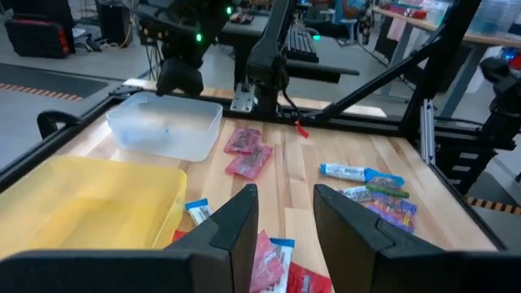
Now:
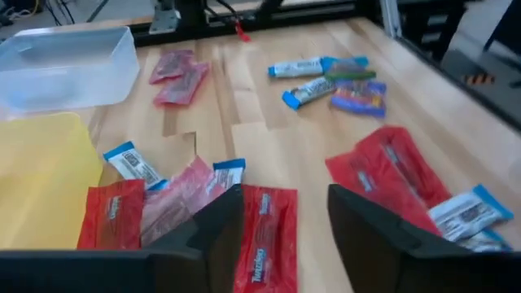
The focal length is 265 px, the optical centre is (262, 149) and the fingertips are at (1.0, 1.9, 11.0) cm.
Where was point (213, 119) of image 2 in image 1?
[271, 198]
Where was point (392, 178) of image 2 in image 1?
out of view
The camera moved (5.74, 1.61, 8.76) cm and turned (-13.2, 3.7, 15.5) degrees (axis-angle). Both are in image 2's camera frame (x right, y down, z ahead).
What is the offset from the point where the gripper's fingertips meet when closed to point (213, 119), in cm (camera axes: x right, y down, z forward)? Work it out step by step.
Same point in image 1: (271, 198)
Lens distortion: small
Without the rotation = (271, 198) rotated by (13.2, -3.7, -15.5) degrees = (258, 135)
Shift in x = 258 - 213 = 45 px
Pixels from centre = 258 - 262 = -4 px
Depth = (focal length * move right - pixels from centre * move ahead) / shift = (265 * 5.74 - (-4) * 8.76) / 45 = (1521.1 - (-35.04)) / 45 = 1556.14 / 45 = 34.6 cm
Right of the camera = (x - centre x) * depth / focal length = (213 - 262) * 34.6 / 265 = -6.4 cm
Down from the camera = (y - centre y) * depth / focal length = (119 - 149) * 34.6 / 265 = -3.9 cm
Offset = (right, down, depth) - fingertips = (-6.4, -3.9, 34.6) - (1.0, 1.9, 11.0) = (-7.4, -5.8, 23.6) cm
If I closed now, would that point be between the fingertips? no
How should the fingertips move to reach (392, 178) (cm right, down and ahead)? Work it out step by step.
Same point in image 1: out of view, so can't triangulate
Depth by eye ≈ 25.2 cm
Right of the camera = (x - centre x) * depth / focal length = (392 - 262) * 25.2 / 265 = 12.4 cm
Down from the camera = (y - centre y) * depth / focal length = (178 - 149) * 25.2 / 265 = 2.8 cm
Offset = (right, down, depth) - fingertips = (12.4, 2.8, 25.2) - (1.0, 1.9, 11.0) = (11.4, 0.9, 14.2) cm
If I closed now, would that point be between the fingertips? no
